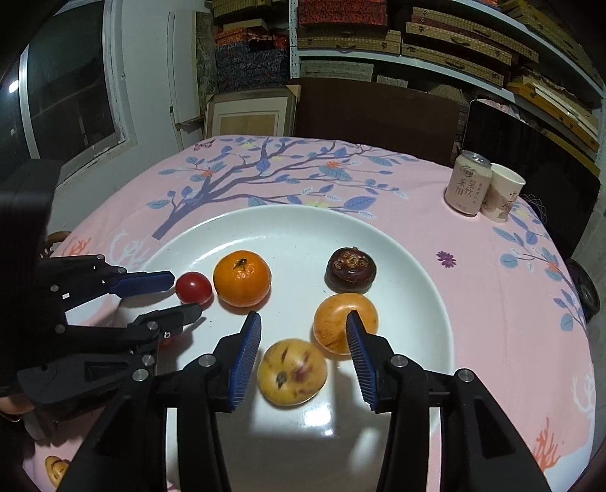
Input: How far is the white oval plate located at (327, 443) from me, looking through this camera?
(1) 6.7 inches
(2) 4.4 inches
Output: (2)
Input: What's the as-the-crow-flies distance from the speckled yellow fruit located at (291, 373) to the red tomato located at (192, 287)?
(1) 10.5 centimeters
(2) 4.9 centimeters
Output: (1)
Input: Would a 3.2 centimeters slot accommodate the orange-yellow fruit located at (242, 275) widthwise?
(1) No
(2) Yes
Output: (1)
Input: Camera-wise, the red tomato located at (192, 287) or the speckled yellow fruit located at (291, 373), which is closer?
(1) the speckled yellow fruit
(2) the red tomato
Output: (1)
